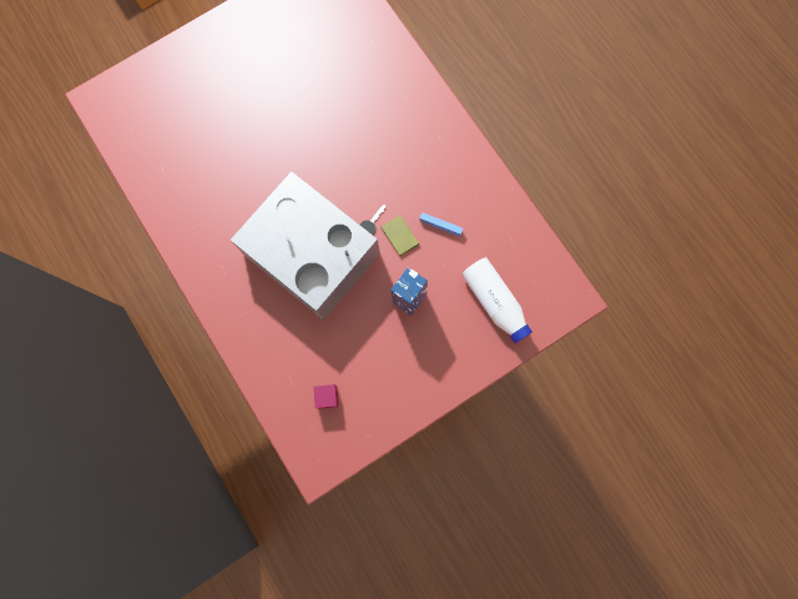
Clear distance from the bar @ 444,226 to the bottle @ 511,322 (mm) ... 52
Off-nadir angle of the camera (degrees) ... 12
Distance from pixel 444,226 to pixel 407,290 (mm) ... 147
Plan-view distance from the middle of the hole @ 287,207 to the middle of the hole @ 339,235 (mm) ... 84
